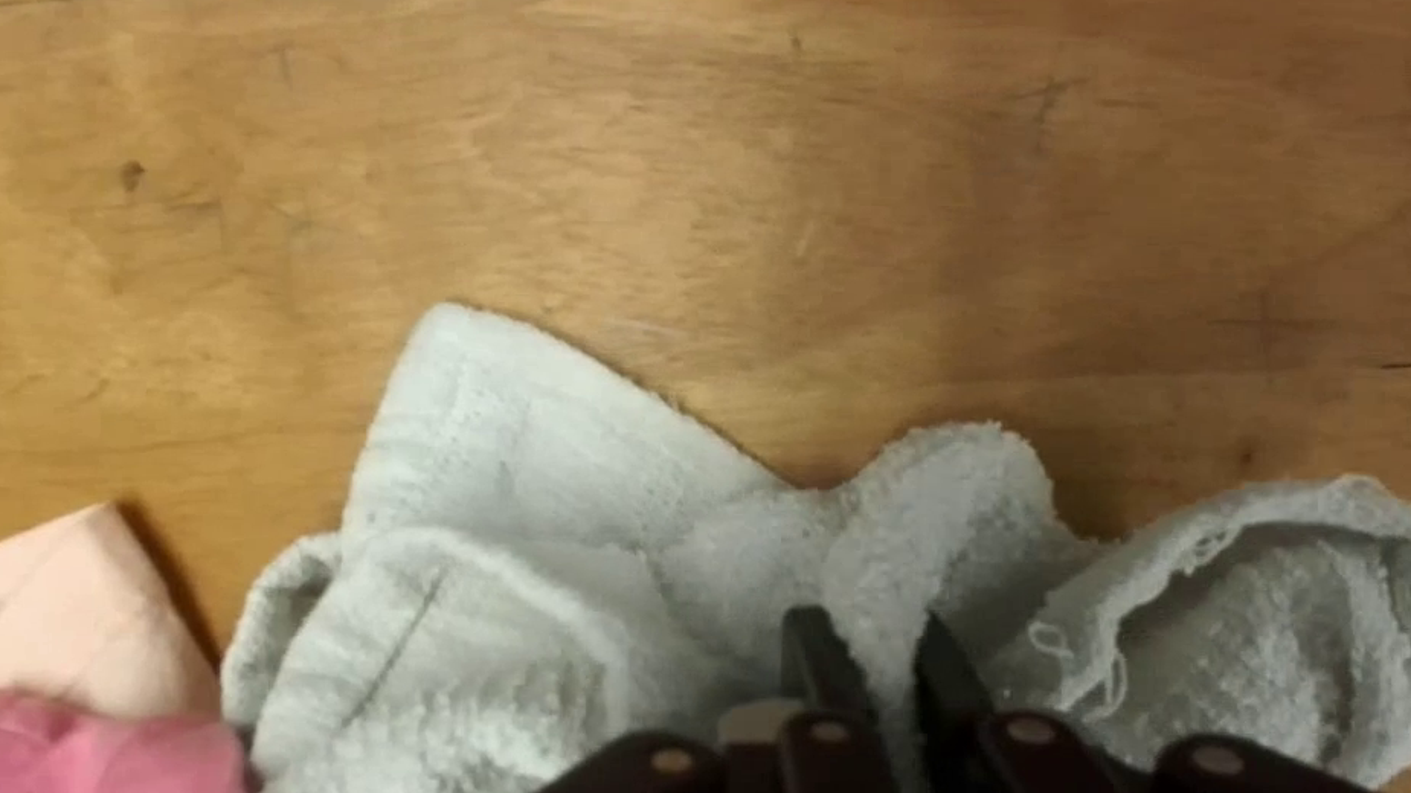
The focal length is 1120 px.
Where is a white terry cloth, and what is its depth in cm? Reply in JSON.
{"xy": [546, 589], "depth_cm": 17.9}
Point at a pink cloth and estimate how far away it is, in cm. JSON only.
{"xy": [44, 619], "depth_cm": 21.2}
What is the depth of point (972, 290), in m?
0.19
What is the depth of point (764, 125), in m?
0.19
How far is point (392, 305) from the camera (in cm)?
20.6
